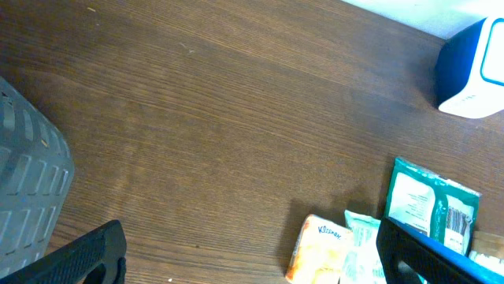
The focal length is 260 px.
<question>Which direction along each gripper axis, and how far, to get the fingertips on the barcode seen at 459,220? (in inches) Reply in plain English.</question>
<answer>The TCP reaches the barcode seen at 459,220 after a tool-frame translation of 11.0 in to the right, 6.8 in down and 7.5 in forward.</answer>
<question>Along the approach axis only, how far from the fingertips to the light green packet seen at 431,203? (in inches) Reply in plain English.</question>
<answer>Close to 7.9 in.</answer>
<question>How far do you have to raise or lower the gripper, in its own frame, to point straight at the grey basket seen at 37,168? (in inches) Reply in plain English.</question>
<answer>For the arm to point straight at the grey basket seen at 37,168, its up/down shift in the end effector's frame is 1.0 in down.</answer>
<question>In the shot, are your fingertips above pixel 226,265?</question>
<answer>Yes.</answer>
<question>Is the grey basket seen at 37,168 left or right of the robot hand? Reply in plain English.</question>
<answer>Left, I think.</answer>
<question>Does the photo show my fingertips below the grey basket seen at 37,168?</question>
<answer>Yes.</answer>
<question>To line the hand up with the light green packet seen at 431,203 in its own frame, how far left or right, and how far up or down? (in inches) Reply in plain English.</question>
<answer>Move 9.5 in to the right and 6.0 in down.</answer>
